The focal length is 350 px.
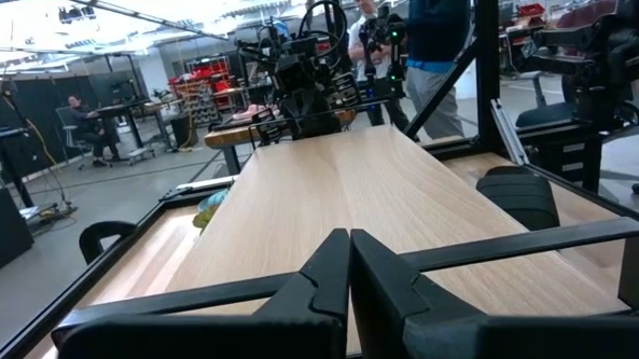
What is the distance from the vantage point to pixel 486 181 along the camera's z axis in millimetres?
471

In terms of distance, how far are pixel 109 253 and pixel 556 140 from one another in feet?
2.997

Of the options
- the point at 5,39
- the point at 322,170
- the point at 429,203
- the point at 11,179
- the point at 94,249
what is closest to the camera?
the point at 429,203

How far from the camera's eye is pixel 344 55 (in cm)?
60.0

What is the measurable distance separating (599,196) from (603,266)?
0.580 ft

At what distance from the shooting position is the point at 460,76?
71.2cm

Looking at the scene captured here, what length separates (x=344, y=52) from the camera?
60.1 centimetres

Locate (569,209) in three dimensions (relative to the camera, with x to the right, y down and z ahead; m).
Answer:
(0.348, 0.042, 0.478)

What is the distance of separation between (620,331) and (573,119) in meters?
0.961

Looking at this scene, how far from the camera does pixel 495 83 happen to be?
28.42 inches

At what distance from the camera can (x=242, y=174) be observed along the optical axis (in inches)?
15.54

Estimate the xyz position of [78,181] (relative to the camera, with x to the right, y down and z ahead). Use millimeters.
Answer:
(-3480, 31, 5011)

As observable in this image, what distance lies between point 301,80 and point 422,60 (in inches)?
57.76

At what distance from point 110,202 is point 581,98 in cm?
443.9

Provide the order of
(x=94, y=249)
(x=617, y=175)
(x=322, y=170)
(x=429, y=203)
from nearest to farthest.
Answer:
(x=429, y=203) < (x=322, y=170) < (x=94, y=249) < (x=617, y=175)

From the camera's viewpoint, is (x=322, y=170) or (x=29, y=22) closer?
(x=322, y=170)

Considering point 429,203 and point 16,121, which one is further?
point 16,121

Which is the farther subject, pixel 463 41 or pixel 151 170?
pixel 151 170

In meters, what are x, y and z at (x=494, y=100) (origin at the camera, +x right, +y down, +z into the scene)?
(0.366, -0.165, 0.728)

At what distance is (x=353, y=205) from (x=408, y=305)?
210mm

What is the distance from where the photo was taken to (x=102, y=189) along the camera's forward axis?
4.549 metres

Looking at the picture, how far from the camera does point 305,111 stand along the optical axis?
60.8cm

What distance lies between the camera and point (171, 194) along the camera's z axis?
0.820 meters
